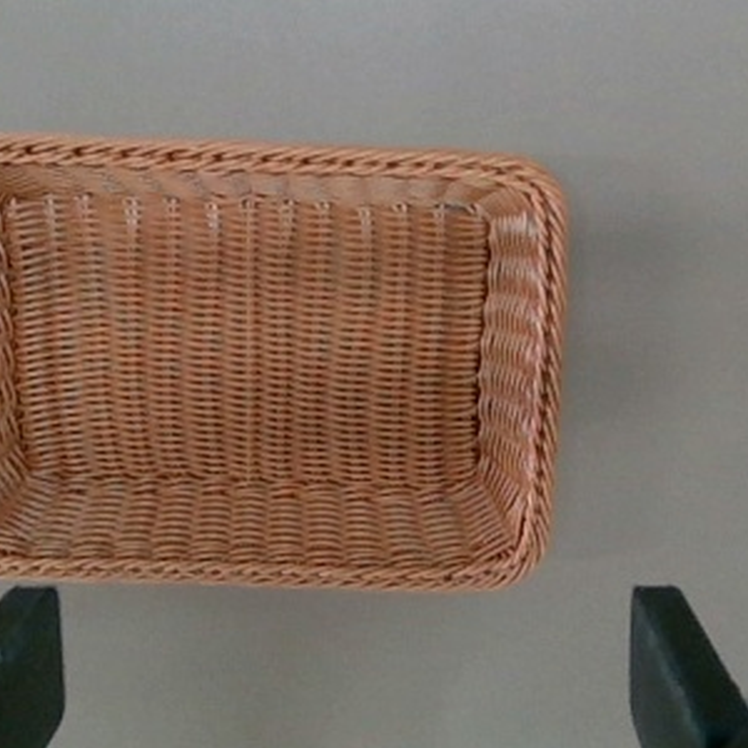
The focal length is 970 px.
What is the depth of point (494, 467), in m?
0.563
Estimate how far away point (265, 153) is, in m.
0.484
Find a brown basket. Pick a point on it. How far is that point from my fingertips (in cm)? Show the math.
Where the fingertips would meet: at (348, 608), depth ≈ 16.4 cm
Brown basket: at (198, 362), depth ≈ 56.3 cm
Forward = object depth − fingertip depth = 56.3 − 16.4 = 39.9 cm
Right of the fingertips ≈ -11.3 cm
Down from the fingertips ≈ 0.8 cm
Straight-line distance = √(forward² + right² + down²) = √(39.9² + (-11.3)² + 0.8²) = 41.5 cm
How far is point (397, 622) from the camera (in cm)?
60.3
